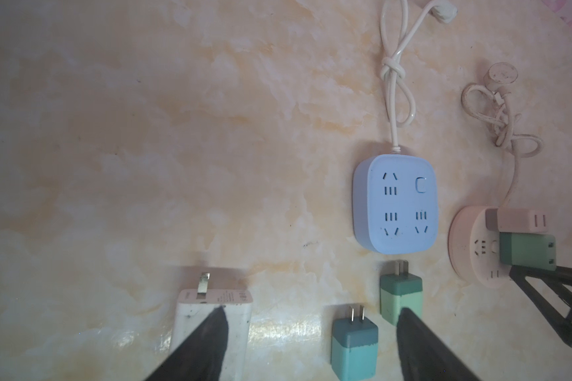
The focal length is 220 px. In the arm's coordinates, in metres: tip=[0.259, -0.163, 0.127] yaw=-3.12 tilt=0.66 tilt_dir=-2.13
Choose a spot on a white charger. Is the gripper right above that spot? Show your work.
White charger: pixel (197, 302)
Spot straight below the gripper: (255, 262)
Error right in the image ≈ -0.045 m
Error up in the image ≈ -0.018 m
Image right, in the arm's axes = (cos(yaw), sin(yaw)) = (cos(-3.12), sin(-3.12)) = (-1.000, -0.022)
Image up, in the arm's axes = (-sin(yaw), cos(yaw)) = (0.022, -1.000)
Move = error right * image right + error up * image up = -0.045 * (-1.000, -0.022) + (-0.018) * (0.022, -1.000) = (0.045, 0.019) m
New position = tip + move = (0.259, -0.163) + (0.045, 0.019) = (0.304, -0.144) m
Length of the move = sqrt(0.045^2 + 0.019^2) = 0.049 m
Lined up (within 0.02 m)? 0.049 >= 0.02, so no
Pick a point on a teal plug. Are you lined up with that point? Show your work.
Teal plug: pixel (355, 332)
Spot straight below the gripper: (255, 262)
Error right in the image ≈ 0.091 m
Error up in the image ≈ -0.066 m
Image right, in the arm's axes = (cos(yaw), sin(yaw)) = (cos(-3.12), sin(-3.12)) = (-1.000, -0.022)
Image up, in the arm's axes = (-sin(yaw), cos(yaw)) = (0.022, -1.000)
Move = error right * image right + error up * image up = 0.091 * (-1.000, -0.022) + (-0.066) * (0.022, -1.000) = (-0.092, 0.064) m
New position = tip + move = (0.259, -0.163) + (-0.092, 0.064) = (0.167, -0.099) m
Length of the move = sqrt((-0.092)^2 + 0.064^2) = 0.112 m
Lined up (within 0.02 m)? 0.112 >= 0.02, so no
